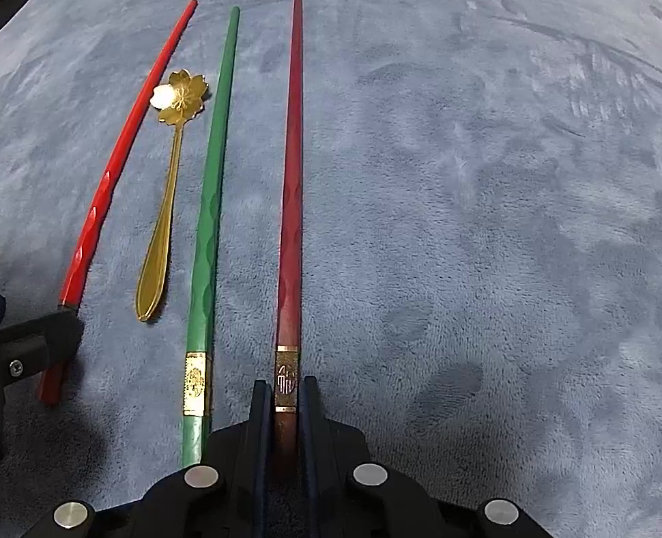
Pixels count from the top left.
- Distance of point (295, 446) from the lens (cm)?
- 11.5 centimeters
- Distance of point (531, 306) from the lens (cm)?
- 12.7 centimeters
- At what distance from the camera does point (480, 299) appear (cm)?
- 13.0 centimeters
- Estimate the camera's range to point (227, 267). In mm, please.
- 143 millimeters
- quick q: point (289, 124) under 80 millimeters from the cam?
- No
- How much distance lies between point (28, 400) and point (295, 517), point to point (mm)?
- 112 millimeters
